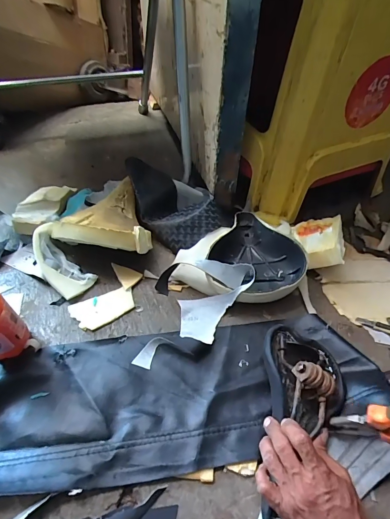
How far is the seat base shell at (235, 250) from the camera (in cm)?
62.0
